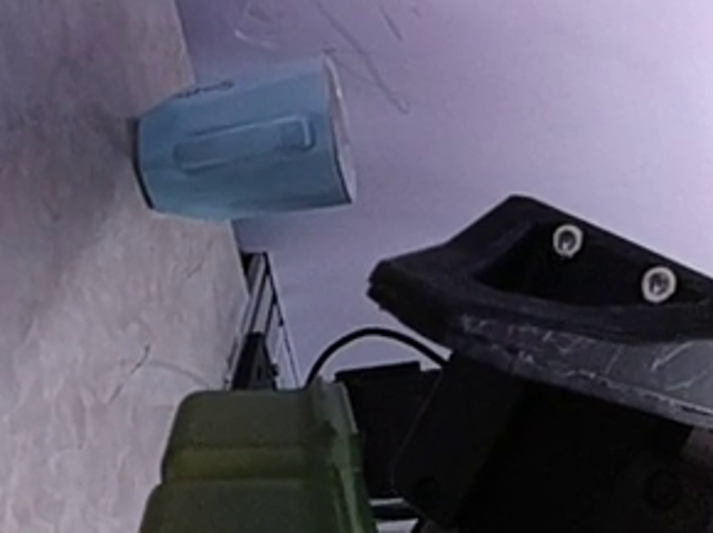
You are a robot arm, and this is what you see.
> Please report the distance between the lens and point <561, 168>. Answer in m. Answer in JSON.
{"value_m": 0.742}
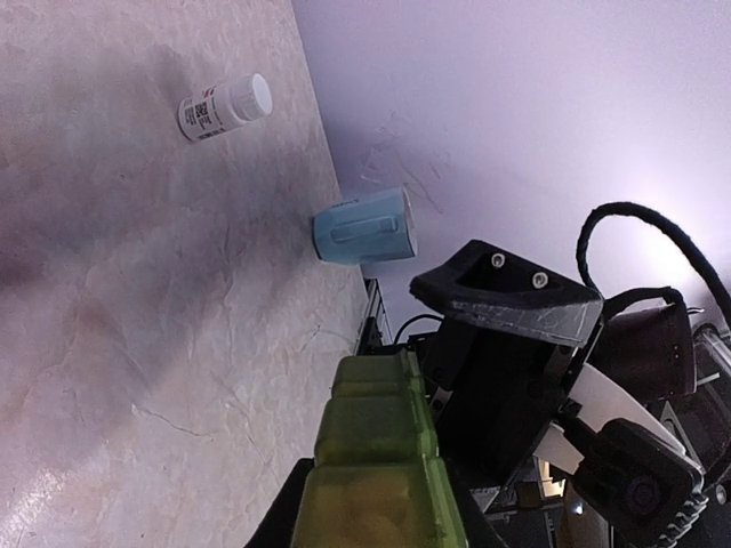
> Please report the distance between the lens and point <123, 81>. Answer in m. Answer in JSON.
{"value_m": 0.183}
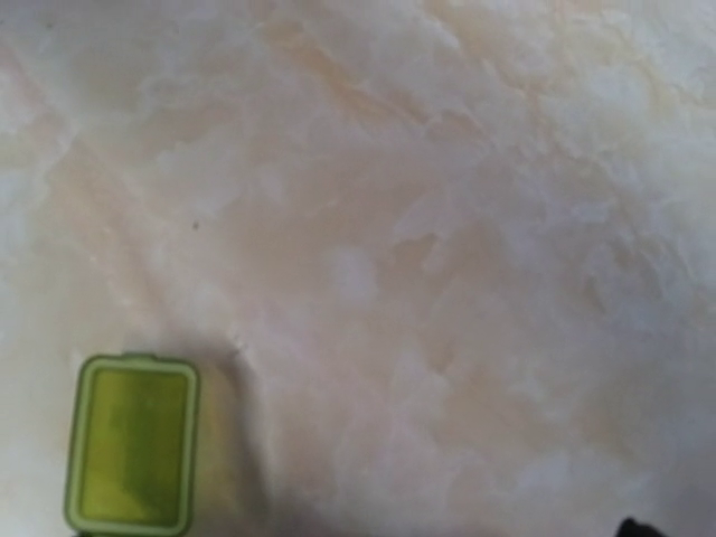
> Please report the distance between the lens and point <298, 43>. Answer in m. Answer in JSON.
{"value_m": 0.178}
